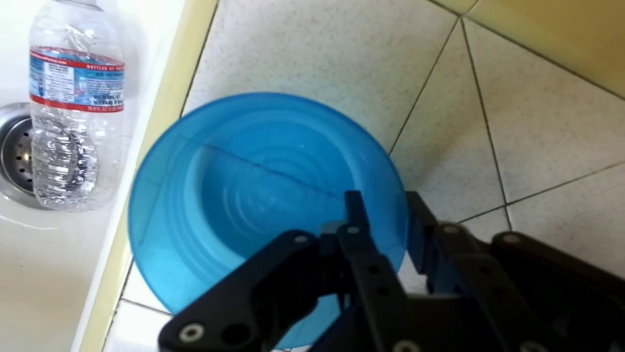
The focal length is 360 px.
distance from camera to the spot at column 593, row 46?

Somewhere near 0.175 m.

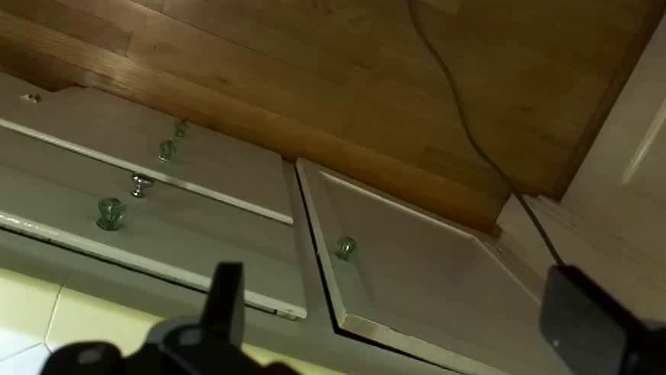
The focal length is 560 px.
distance from camera to the spot at column 1, row 94?

Somewhere near 0.908 m.

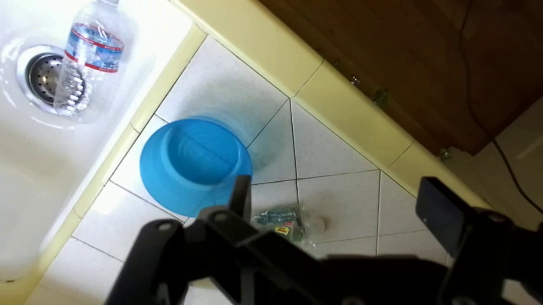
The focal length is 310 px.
distance from camera to the spot at column 59, row 184?

Somewhere near 0.551 m.

